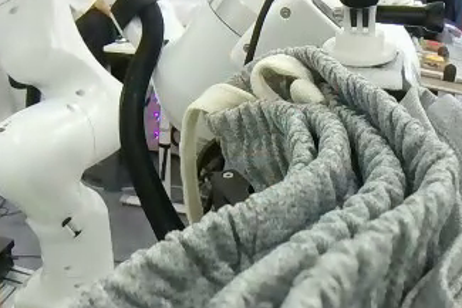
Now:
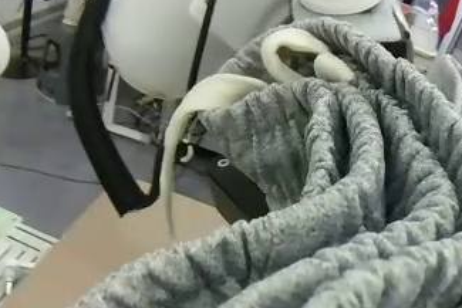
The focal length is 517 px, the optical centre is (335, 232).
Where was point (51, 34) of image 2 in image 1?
hidden
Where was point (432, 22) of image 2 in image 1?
out of view
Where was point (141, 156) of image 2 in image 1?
hidden
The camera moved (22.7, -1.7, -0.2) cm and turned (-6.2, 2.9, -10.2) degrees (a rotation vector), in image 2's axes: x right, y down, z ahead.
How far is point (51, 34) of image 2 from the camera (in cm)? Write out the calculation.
In image 1: hidden, so can't triangulate
Depth by eye ≈ 281.6 cm
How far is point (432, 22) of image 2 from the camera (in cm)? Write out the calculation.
In image 1: out of view, so can't triangulate
Depth by eye ≈ 221.8 cm
